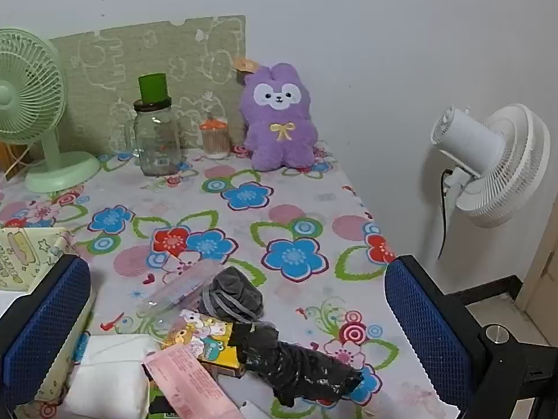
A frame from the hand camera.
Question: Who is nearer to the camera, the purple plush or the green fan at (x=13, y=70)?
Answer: The green fan

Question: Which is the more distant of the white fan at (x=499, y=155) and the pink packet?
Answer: The white fan

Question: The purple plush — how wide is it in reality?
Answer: 121 mm

